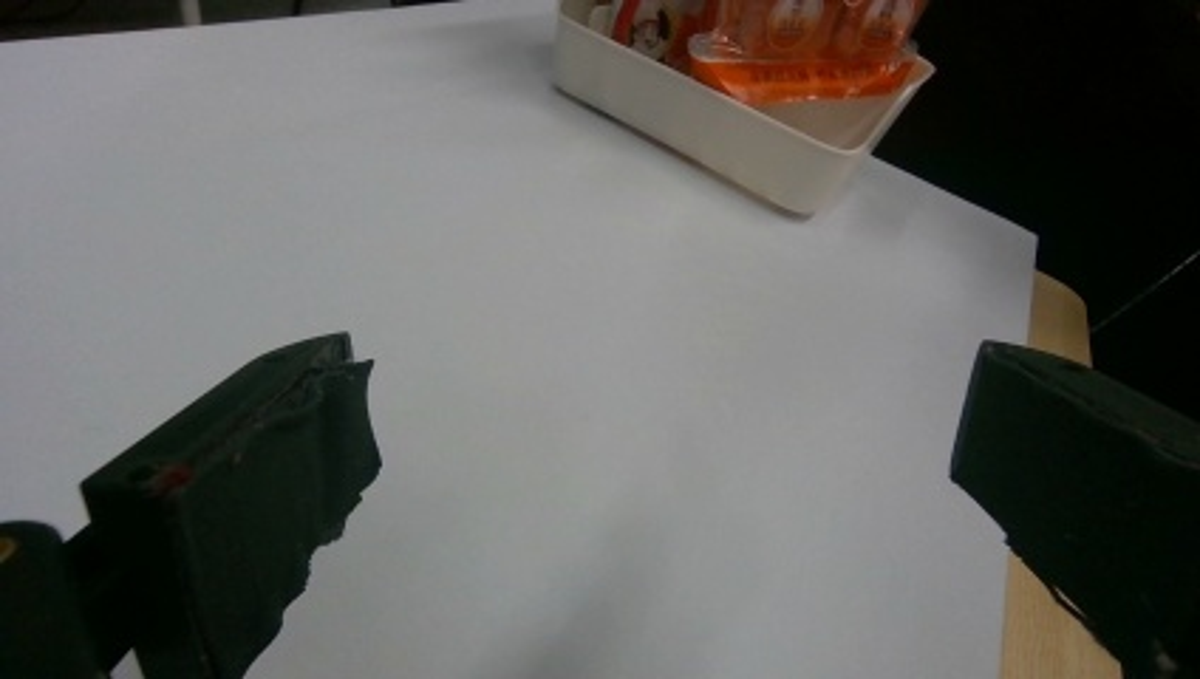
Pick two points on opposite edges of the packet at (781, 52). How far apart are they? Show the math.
Actual span ≈ 14.5 cm
Endpoints: (691, 52), (915, 52)
Span in pixels = 915 - 691 = 224 px
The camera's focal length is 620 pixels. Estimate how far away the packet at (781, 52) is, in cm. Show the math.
Distance = focal length × actual span / span in pixels = 620 × 14.5 / 224 = 40.1 cm
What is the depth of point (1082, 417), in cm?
6.4
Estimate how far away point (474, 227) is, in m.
0.290
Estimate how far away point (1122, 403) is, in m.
0.064
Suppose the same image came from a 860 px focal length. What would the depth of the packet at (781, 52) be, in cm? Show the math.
Distance = focal length × actual span / span in pixels = 860 × 14.5 / 224 = 55.7 cm
